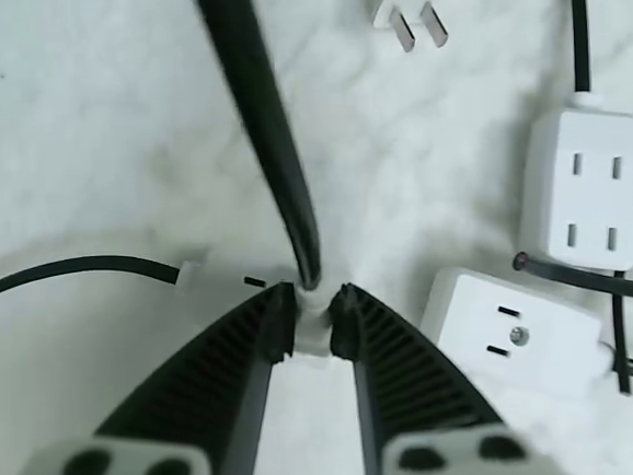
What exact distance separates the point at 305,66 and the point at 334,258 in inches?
2.86

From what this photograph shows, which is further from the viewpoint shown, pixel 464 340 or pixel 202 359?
pixel 464 340

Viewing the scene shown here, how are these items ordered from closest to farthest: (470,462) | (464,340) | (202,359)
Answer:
(470,462), (202,359), (464,340)

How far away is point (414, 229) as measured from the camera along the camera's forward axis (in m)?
0.178

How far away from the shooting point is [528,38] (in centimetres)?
17.4

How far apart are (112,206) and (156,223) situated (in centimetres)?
1.8

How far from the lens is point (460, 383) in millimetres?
94

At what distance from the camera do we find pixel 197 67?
185 mm

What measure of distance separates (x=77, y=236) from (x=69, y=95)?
0.174ft

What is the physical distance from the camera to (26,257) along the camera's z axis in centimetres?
18.2

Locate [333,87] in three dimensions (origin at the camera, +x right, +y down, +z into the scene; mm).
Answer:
(6, -56, 182)

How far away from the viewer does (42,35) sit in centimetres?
18.8

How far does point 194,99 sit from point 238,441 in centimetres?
13.4

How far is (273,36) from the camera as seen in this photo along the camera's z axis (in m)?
0.185

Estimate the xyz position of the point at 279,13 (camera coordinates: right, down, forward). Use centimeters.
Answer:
(-1.4, -8.4, 18.5)

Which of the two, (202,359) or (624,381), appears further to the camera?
(624,381)

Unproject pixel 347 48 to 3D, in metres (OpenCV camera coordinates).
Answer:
(0.012, -0.070, 0.183)

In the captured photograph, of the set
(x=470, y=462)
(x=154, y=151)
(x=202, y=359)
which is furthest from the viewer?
(x=154, y=151)

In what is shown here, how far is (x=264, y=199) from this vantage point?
0.181 m

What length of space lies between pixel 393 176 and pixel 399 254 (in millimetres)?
28

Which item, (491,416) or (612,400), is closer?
(491,416)

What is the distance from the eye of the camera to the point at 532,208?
160 millimetres

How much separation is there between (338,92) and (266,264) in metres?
0.069
